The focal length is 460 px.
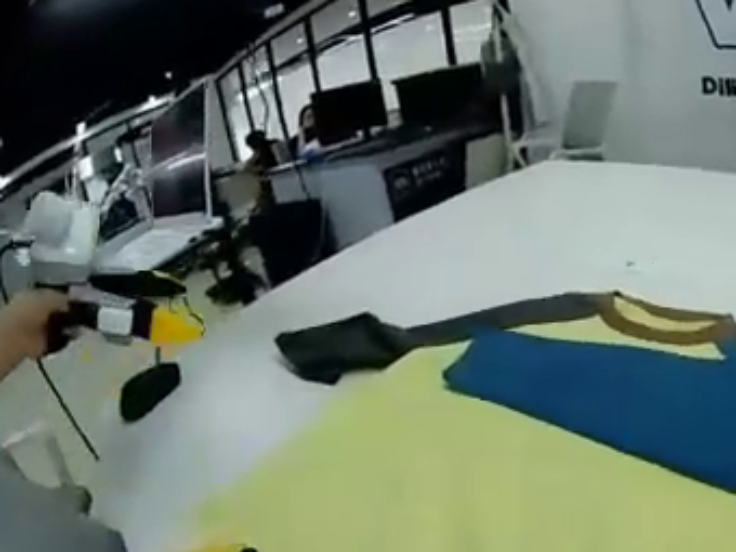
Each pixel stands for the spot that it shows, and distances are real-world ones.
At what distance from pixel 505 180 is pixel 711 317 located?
0.733 m

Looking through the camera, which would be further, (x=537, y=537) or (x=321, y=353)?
(x=321, y=353)

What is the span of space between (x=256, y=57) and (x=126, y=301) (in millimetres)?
6048

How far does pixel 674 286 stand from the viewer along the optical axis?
15.73 inches

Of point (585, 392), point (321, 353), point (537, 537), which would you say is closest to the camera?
point (537, 537)

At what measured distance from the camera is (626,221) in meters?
0.606

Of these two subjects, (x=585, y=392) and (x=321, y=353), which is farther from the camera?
(x=321, y=353)

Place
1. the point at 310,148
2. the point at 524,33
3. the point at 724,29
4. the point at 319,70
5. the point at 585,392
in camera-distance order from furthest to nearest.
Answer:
the point at 319,70
the point at 310,148
the point at 524,33
the point at 724,29
the point at 585,392

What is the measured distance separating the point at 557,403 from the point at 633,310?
5.81 inches

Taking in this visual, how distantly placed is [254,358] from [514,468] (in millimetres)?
353

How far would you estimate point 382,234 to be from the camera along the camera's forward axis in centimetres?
83.0

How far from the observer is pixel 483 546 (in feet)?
0.700

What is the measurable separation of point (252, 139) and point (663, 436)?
14.633ft

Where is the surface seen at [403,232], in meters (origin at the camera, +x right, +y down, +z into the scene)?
(0.061, -0.076, 0.809)

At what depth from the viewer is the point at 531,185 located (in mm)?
919

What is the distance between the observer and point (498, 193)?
909 millimetres

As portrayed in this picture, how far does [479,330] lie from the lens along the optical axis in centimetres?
41.7

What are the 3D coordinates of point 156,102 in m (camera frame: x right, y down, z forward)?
(-3.116, -2.477, 5.673)

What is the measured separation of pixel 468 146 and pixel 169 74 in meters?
5.200

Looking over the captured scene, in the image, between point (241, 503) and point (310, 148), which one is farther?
point (310, 148)

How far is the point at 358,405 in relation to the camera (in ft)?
1.227

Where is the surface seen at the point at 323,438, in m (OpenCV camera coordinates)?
(-0.040, 0.126, 0.349)

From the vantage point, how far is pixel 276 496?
0.305m
